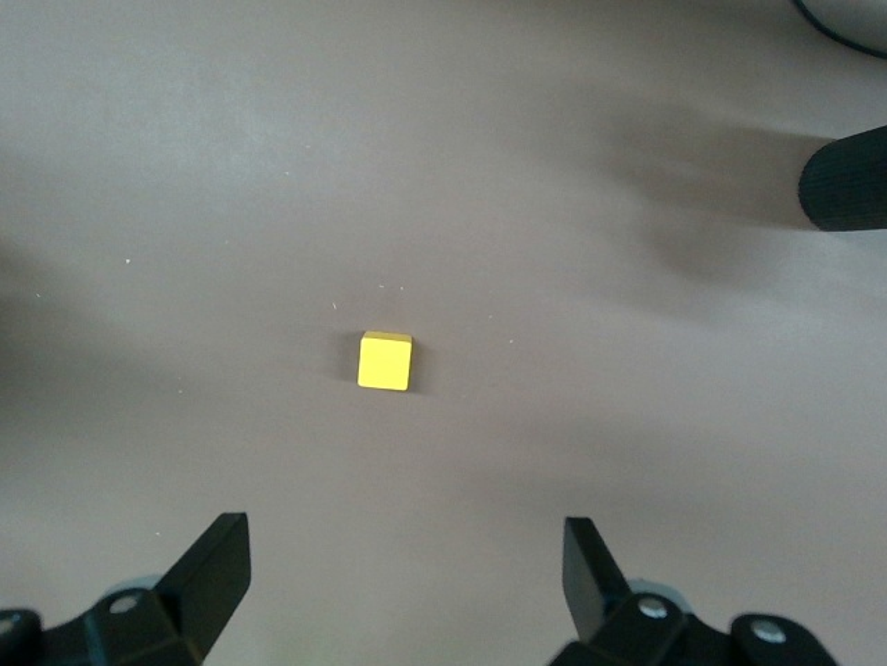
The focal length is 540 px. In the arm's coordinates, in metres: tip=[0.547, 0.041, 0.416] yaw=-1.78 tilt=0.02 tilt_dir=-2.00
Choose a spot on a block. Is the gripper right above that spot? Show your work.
Block: pixel (385, 353)
Where the gripper would land: (425, 343)
Error right in the image: about -0.038 m
Error up in the image: about -0.002 m
Image right, in the arm's axes = (cos(yaw), sin(yaw)) = (cos(-1.78), sin(-1.78)) = (-0.208, -0.978)
Image up, in the arm's axes = (-sin(yaw), cos(yaw)) = (0.978, -0.208)
Move = error right * image right + error up * image up = -0.038 * (-0.208, -0.978) + (-0.002) * (0.978, -0.208) = (0.006, 0.038) m
New position = tip + move = (0.547, 0.041) + (0.006, 0.038) = (0.553, 0.079) m
Distance to move = sqrt(0.006^2 + 0.038^2) = 0.038 m
Lined up (within 0.02 m)? 0.038 >= 0.02, so no
